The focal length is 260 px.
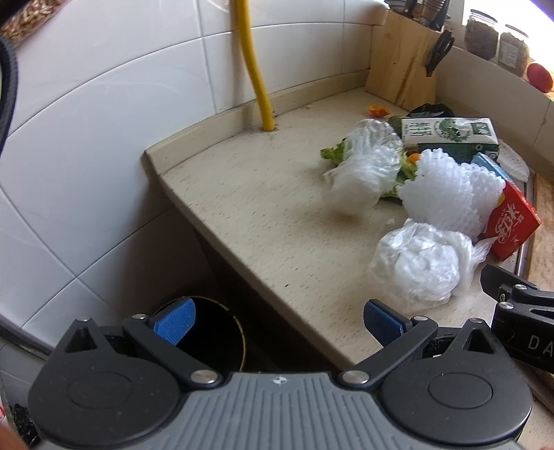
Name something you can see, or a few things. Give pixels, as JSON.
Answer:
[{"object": "dark round bin", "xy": [215, 332]}]

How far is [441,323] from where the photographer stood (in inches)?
7.17

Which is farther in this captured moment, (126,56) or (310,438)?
(126,56)

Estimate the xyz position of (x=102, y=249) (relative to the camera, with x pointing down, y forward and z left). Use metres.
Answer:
(0.018, 0.334, 0.278)

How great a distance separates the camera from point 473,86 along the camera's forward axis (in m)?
0.372

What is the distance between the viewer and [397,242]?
18.4 centimetres

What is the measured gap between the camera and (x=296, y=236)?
24.9 cm

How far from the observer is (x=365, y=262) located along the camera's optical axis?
0.744ft

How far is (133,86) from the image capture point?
0.243m

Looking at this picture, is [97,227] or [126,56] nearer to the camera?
[126,56]

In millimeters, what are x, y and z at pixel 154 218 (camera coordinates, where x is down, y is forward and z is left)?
(-32, 383, 204)

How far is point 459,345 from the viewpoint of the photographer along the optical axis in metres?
0.064

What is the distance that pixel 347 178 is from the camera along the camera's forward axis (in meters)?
0.234

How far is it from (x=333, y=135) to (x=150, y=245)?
35.1cm

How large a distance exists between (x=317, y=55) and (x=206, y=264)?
1.610 feet

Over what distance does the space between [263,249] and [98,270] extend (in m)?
0.303

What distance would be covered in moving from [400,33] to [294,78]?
0.246 metres

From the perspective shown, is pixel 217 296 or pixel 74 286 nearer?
pixel 74 286
